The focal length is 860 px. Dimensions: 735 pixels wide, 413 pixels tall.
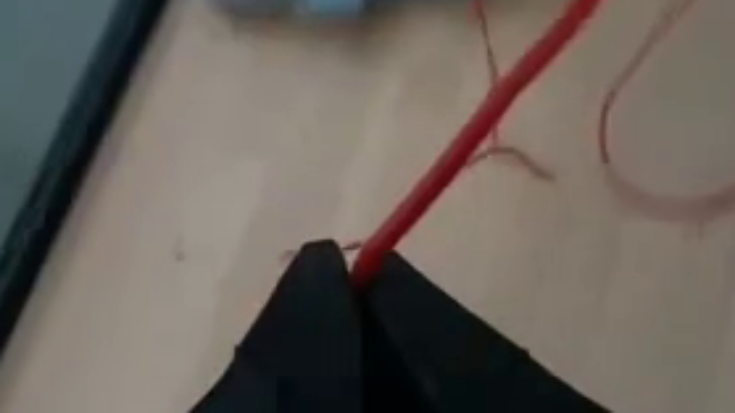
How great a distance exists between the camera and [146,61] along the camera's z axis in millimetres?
513

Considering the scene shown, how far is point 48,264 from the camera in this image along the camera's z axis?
0.476m

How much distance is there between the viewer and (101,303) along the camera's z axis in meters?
0.446

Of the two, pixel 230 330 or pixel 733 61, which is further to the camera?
pixel 230 330

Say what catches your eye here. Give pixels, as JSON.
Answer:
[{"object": "red wire", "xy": [388, 230]}]

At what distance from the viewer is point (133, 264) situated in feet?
1.472

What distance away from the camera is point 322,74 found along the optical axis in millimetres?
447

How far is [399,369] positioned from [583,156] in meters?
0.302

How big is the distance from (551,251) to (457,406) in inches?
11.64

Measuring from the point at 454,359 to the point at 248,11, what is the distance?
44.1 cm

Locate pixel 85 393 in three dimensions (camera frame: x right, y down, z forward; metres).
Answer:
(-0.143, 0.095, 0.428)

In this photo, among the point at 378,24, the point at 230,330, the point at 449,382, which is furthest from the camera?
the point at 378,24

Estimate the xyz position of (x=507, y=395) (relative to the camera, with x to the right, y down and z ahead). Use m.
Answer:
(0.011, 0.015, 0.070)

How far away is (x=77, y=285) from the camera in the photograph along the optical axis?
459 mm

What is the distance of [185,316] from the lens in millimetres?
421

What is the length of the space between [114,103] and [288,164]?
5.55 inches

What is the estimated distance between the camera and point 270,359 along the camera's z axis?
0.075 m

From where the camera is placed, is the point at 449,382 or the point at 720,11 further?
the point at 720,11
